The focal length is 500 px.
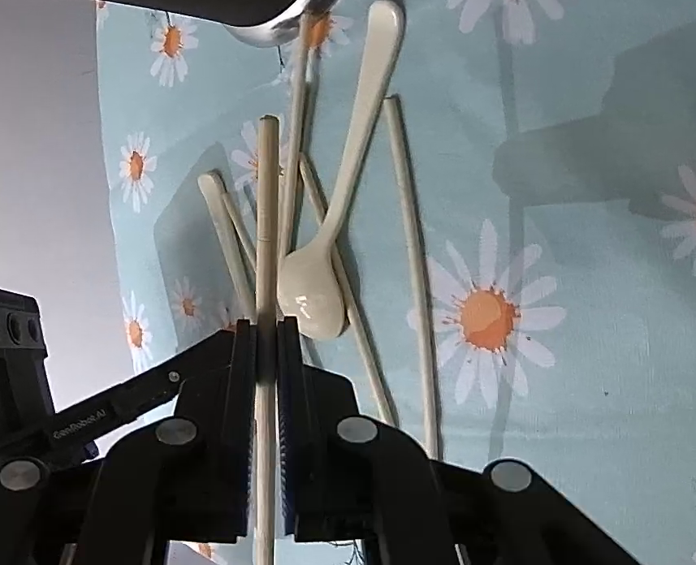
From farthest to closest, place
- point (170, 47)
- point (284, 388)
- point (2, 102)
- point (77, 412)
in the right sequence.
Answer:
1. point (2, 102)
2. point (170, 47)
3. point (77, 412)
4. point (284, 388)

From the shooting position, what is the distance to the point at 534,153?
6.34 inches

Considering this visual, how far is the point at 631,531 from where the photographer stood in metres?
0.150

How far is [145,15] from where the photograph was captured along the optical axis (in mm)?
312

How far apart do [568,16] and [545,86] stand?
1.04 inches

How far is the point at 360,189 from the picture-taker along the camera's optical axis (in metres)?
0.212

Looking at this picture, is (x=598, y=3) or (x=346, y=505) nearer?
(x=346, y=505)

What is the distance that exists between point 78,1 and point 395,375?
5.782 ft

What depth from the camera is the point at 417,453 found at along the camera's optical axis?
0.260 ft

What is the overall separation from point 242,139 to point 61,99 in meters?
1.433

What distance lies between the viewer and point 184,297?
318 millimetres

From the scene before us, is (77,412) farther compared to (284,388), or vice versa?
(77,412)

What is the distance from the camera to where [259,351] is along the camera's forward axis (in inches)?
4.69

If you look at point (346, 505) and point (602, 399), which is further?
point (602, 399)

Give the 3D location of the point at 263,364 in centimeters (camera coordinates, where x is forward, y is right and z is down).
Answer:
(11.9, -2.0, 2.0)

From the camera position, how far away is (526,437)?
0.178 m

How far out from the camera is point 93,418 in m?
0.198

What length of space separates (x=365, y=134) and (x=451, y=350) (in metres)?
0.095

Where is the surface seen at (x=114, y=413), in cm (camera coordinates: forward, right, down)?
(20.5, -10.3, 6.3)

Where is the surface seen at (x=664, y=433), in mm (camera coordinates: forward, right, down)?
(142, 111, 55)

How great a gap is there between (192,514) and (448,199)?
14.9 cm

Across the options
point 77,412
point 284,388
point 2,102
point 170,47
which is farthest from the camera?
point 2,102

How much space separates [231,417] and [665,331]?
0.137m
